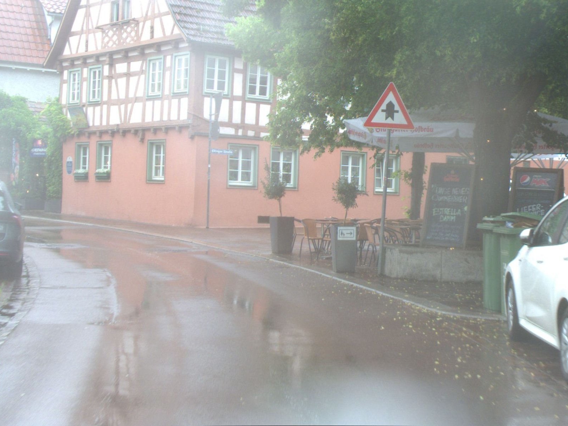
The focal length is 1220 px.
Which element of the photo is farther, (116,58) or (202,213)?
(116,58)

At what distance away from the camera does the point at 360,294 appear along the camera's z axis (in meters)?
16.6

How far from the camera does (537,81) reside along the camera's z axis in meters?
18.8

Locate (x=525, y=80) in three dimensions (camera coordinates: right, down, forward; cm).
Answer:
(334, -182, 1678)

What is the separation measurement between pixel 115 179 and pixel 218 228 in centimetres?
722

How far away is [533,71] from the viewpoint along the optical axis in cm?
1694

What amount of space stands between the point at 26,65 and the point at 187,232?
20278mm

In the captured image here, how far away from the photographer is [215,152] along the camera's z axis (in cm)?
3573

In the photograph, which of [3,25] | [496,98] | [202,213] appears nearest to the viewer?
[496,98]

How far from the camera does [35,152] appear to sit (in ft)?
153

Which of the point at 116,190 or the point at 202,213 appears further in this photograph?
the point at 116,190

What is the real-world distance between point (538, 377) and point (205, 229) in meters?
24.1

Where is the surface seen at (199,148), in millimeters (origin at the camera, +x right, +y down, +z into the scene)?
(-2492, -1889, 35860)

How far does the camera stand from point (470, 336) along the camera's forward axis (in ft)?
39.5

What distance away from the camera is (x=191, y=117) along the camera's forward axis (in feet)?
118

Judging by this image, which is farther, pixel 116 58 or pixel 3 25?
pixel 3 25

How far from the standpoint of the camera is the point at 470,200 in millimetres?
18705

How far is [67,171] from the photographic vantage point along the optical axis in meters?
43.2

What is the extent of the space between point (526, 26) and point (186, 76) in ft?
67.1

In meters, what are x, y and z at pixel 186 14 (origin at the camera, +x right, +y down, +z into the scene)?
(-2.84, -5.78, 35.63)

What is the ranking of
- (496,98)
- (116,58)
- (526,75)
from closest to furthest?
(526,75) < (496,98) < (116,58)

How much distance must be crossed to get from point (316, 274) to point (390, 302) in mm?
3992

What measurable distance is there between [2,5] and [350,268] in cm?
3471
